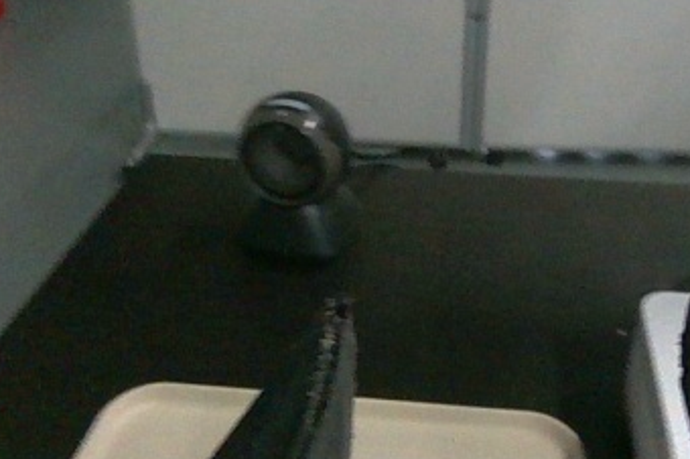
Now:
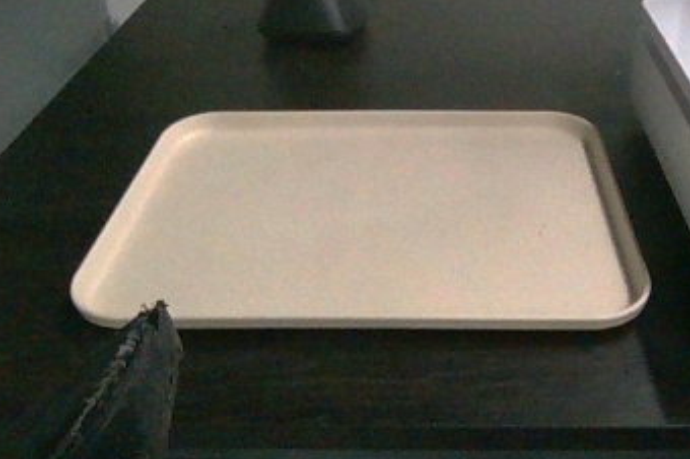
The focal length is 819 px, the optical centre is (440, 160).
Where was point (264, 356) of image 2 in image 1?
out of view
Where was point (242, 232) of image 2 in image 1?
out of view
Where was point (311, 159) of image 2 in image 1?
out of view
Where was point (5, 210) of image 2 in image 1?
out of view
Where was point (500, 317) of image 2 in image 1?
out of view
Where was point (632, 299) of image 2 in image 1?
out of view
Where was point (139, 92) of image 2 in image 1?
[97, 323]
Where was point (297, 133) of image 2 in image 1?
hidden
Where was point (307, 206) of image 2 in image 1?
out of view
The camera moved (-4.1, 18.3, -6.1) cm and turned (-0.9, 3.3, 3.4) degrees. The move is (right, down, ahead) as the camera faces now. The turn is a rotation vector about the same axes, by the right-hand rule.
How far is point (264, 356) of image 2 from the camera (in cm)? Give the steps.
In image 1: out of view, so can't triangulate
Estimated depth ≈ 40.0 cm
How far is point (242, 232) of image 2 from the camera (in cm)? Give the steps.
In image 1: out of view, so can't triangulate
Estimated depth ≈ 48.4 cm
